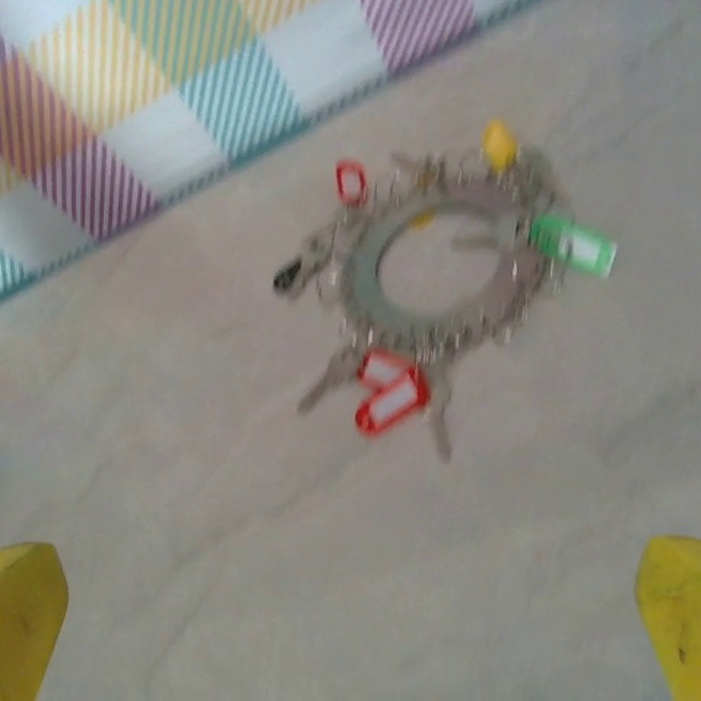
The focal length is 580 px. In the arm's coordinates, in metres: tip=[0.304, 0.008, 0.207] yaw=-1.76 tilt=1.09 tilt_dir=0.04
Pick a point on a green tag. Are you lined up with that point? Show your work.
Green tag: at (574, 244)
Spot straight below the gripper: (534, 670)
Gap right in the picture ≈ 0.063 m
Gap up in the picture ≈ 0.212 m
Picture right, in the arm's axes = (cos(yaw), sin(yaw)) = (cos(-1.76), sin(-1.76)) = (-0.188, -0.982)
Picture up, in the arm's axes = (-sin(yaw), cos(yaw)) = (0.982, -0.188)
Move = gap right · picture right + gap up · picture up = 0.063 · (-0.188, -0.982) + 0.212 · (0.982, -0.188) = (0.196, -0.102) m
New position = tip + move = (0.304, 0.008) + (0.196, -0.102) = (0.500, -0.094) m
Length of the move = √(0.196² + (-0.102)²) = 0.221 m
Lined up (within 0.02 m)? 0.221 ≥ 0.02, so no
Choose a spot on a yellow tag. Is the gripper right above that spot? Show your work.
Yellow tag: at (498, 143)
Spot straight below the gripper: (534, 670)
Gap right in the picture ≈ 0.037 m (measured parallel to the ground, though from here the point appears left of the landing spot)
Gap up in the picture ≈ 0.308 m
Picture right, in the arm's axes = (cos(yaw), sin(yaw)) = (cos(-1.76), sin(-1.76)) = (-0.188, -0.982)
Picture up, in the arm's axes = (-sin(yaw), cos(yaw)) = (0.982, -0.188)
Move = gap right · picture right + gap up · picture up = 0.037 · (-0.188, -0.982) + 0.308 · (0.982, -0.188) = (0.295, -0.094) m
New position = tip + move = (0.304, 0.008) + (0.295, -0.094) = (0.599, -0.086) m
Length of the move = √(0.295² + (-0.094)²) = 0.310 m
Lined up (within 0.02 m)? 0.310 ≥ 0.02, so no
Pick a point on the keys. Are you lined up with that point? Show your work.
Keys: at (323, 383)
Spot straight below the gripper: (534, 670)
Gap right in the picture ≈ -0.102 m
Gap up in the picture ≈ 0.167 m
Picture right, in the arm's axes = (cos(yaw), sin(yaw)) = (cos(-1.76), sin(-1.76)) = (-0.188, -0.982)
Picture up, in the arm's axes = (-sin(yaw), cos(yaw)) = (0.982, -0.188)
Move = gap right · picture right + gap up · picture up = -0.102 · (-0.188, -0.982) + 0.167 · (0.982, -0.188) = (0.183, 0.069) m
New position = tip + move = (0.304, 0.008) + (0.183, 0.069) = (0.487, 0.077) m
Length of the move = √(0.183² + 0.069²) = 0.196 m
Lined up (within 0.02 m)? 0.196 ≥ 0.02, so no
